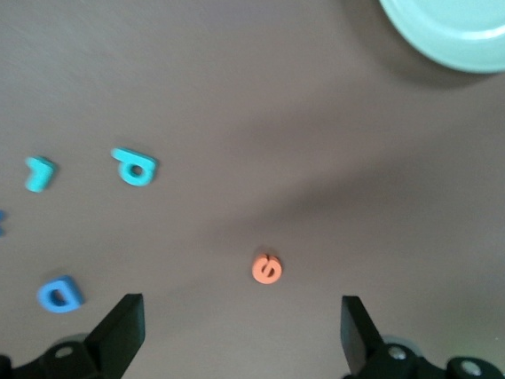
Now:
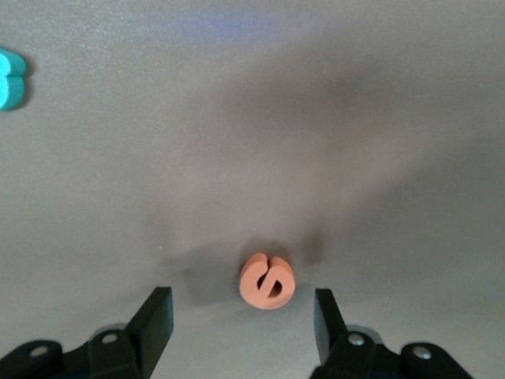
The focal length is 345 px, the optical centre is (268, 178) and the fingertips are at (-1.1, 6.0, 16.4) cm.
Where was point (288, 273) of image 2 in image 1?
[277, 264]
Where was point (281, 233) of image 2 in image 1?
[276, 242]
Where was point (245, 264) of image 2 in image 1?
[255, 259]
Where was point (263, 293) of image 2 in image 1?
[264, 274]
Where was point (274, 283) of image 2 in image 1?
[270, 269]
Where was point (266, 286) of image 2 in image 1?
[266, 270]
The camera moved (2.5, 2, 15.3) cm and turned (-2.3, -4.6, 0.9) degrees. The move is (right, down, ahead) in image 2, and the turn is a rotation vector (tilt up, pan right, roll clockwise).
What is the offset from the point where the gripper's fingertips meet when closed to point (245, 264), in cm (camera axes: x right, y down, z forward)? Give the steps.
Match in image 1: (255, 259)
Lens distortion: small
With the camera's turn undone = (255, 259) rotated by (2.3, 4.6, -0.9) degrees = (284, 245)
Shift in x = 284 - 245 = 39 px
Pixels from centre = 284 - 268 = 16 px
Depth = (focal length · move right - pixels from centre · move ahead) / shift = (345 · 2.5 - 16 · 15.3) / 39 = (862.5 - 244.8) / 39 = 617.7 / 39 = 15.8 cm
Right of the camera = (x - centre x) · depth / focal length = (245 - 268) · 15.8 / 345 = -1.1 cm
Down from the camera = (y - centre y) · depth / focal length = (264 - 178) · 15.8 / 345 = 3.9 cm
From the fingertips = (right, down, depth) - fingertips = (-1.1, 3.9, 15.8) - (-1.1, 6.0, 16.4) = (0.0, -2.1, -0.6) cm
Would closing now pinch that exact spot? no
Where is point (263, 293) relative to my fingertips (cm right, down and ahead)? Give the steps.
Match in image 1: (264, 274)
Lens distortion: small
With the camera's turn undone = (264, 274) rotated by (2.3, 4.6, -0.9) degrees = (293, 259)
Shift in y = 259 - 293 = -34 px
Pixels from centre = 259 - 178 = 81 px
Depth = (focal length · move down - pixels from centre · move ahead) / shift = (345 · 2 - 81 · 15.3) / (-34) = (690 - 1239.3) / (-34) = -549.3 / (-34) = 16.2 cm
Right of the camera = (x - centre x) · depth / focal length = (263 - 268) · 16.2 / 345 = -0.2 cm
Down from the camera = (y - centre y) · depth / focal length = (293 - 178) · 16.2 / 345 = 5.4 cm
From the fingertips = (right, down, depth) - fingertips = (-0.2, 5.4, 16.2) - (-1.1, 6.0, 16.4) = (0.9, -0.6, -0.2) cm
Would closing now pinch that exact spot? yes
